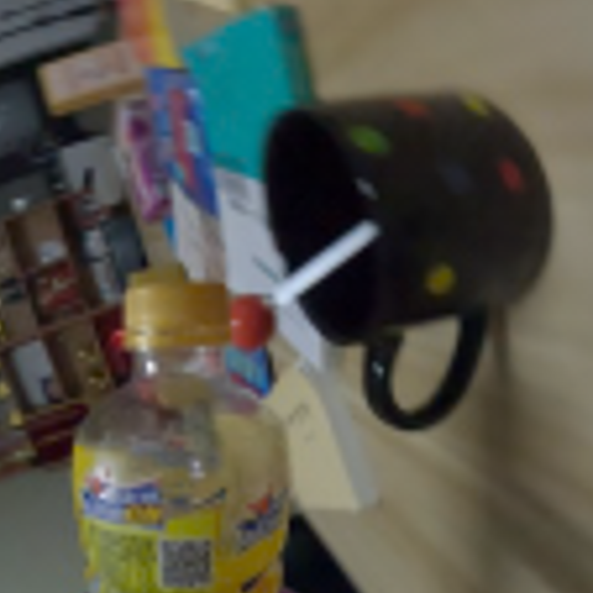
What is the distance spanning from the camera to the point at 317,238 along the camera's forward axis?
8.12 inches

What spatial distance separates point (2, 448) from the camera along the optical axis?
2.203 meters

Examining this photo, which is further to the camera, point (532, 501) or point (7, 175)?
point (7, 175)

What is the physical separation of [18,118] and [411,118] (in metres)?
2.859

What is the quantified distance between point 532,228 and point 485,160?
3.3cm

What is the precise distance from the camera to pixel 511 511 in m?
0.223

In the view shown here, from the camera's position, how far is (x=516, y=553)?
0.218 meters

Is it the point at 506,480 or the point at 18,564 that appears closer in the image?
the point at 506,480

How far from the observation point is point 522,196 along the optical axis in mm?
161

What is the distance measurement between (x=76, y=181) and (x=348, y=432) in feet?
8.042

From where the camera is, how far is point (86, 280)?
7.890 ft

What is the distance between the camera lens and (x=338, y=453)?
39.4 centimetres

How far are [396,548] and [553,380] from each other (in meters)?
0.280

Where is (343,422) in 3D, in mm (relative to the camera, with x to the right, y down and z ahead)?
(45, 110, 403)

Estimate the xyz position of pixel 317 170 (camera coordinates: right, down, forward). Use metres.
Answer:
(0.011, -0.057, 0.202)

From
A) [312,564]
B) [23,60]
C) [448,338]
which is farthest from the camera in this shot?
[23,60]

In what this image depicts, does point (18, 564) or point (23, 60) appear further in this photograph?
point (23, 60)

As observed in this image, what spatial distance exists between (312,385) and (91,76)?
1.817 ft

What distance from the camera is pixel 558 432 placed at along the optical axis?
0.185 meters

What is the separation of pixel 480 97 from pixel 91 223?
2.557 metres

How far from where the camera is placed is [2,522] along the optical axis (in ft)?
5.946

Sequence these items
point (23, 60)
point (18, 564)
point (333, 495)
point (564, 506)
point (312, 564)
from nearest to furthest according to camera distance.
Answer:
point (564, 506), point (333, 495), point (312, 564), point (18, 564), point (23, 60)

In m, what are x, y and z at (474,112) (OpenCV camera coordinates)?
(0.077, -0.079, 0.168)
